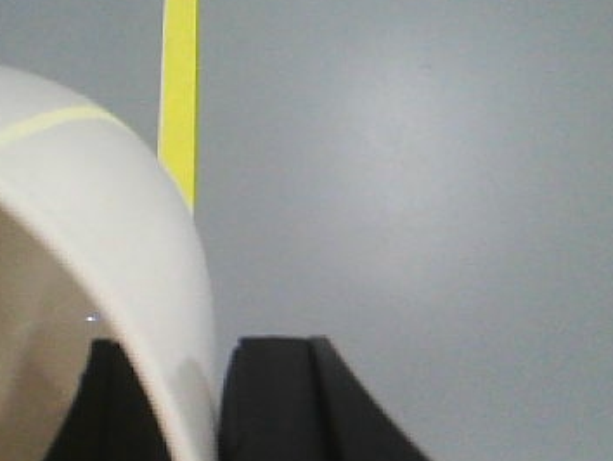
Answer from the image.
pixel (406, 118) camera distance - 1.3 meters
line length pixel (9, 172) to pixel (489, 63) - 1.3 meters
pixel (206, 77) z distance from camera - 1.3 meters
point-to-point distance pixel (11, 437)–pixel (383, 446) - 0.1 meters
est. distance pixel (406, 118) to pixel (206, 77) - 0.3 meters
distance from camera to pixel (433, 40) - 1.4 meters
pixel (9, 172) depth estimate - 0.1 meters
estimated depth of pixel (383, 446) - 0.1 meters
